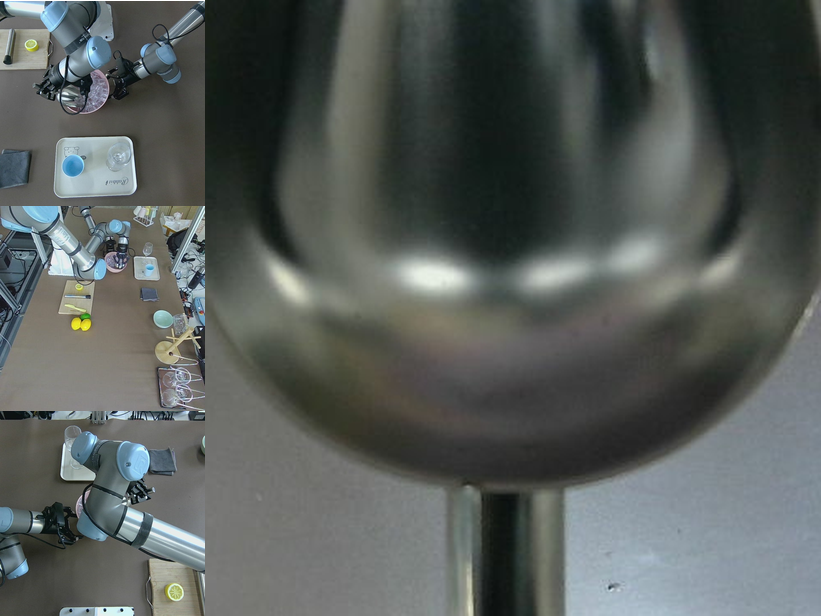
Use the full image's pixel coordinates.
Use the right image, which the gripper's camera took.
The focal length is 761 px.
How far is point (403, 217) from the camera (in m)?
0.129
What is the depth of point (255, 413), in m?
0.328
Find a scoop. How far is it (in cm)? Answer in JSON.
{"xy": [501, 199], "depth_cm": 12.9}
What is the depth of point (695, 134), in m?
0.128
